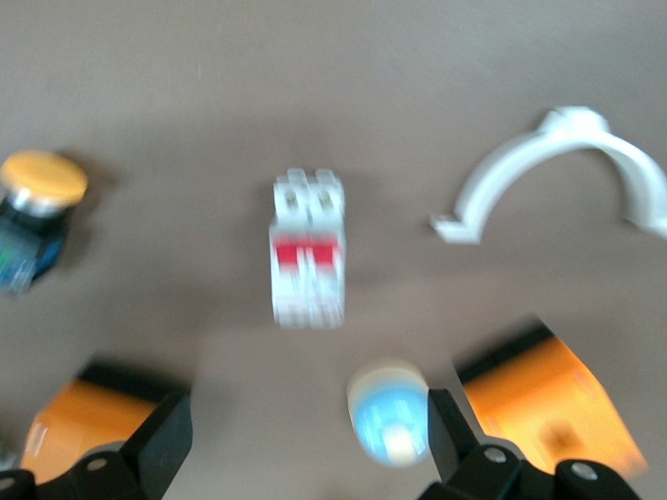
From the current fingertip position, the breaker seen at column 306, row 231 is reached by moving 0 cm left, 6 cm up and 5 cm forward.
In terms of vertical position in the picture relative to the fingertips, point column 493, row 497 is further down.
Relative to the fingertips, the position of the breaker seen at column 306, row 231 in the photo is higher.
